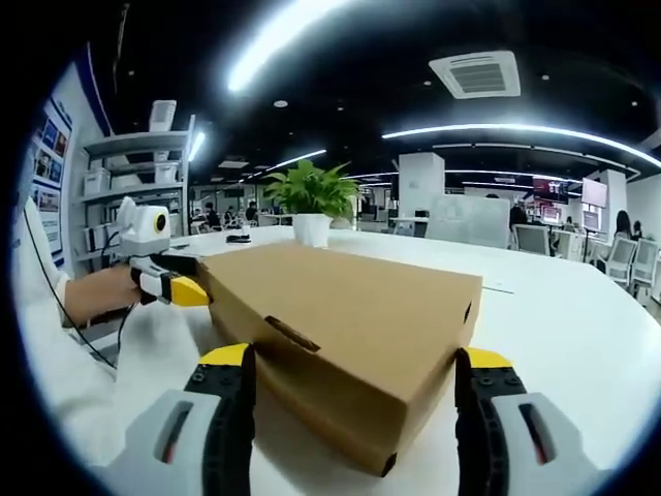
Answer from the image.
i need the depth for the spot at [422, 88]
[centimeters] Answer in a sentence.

From the lens, the spot at [422, 88] is about 219.1 cm away.

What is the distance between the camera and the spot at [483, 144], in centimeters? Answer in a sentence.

The spot at [483, 144] has a depth from the camera of 372.6 cm.

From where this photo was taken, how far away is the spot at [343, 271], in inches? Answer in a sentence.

The spot at [343, 271] is at a depth of 7.0 in.

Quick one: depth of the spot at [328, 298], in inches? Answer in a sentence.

In camera coordinates, the spot at [328, 298] has a depth of 5.1 in.

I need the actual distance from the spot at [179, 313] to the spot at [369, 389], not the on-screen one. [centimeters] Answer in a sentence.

The distance separating the spot at [179, 313] and the spot at [369, 389] is roughly 35.1 cm.

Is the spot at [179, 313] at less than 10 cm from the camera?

no

